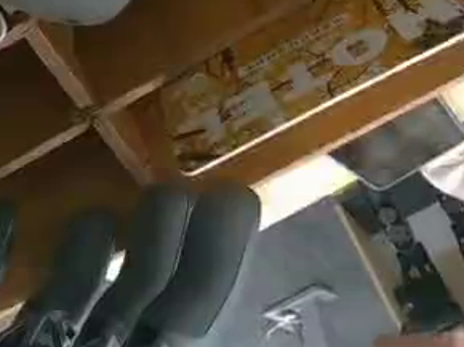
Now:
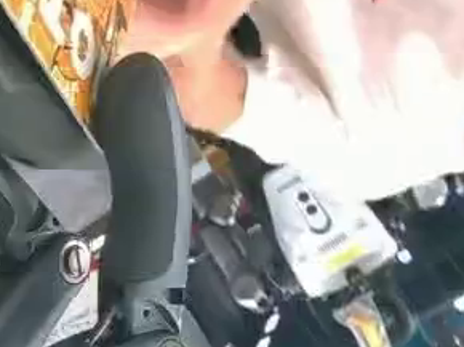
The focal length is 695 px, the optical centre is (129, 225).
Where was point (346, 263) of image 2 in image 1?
out of view
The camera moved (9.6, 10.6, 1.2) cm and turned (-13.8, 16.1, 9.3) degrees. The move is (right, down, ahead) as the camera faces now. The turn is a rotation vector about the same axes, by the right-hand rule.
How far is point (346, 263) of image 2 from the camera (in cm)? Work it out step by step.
Match in image 1: out of view, so can't triangulate
Depth: about 200.5 cm
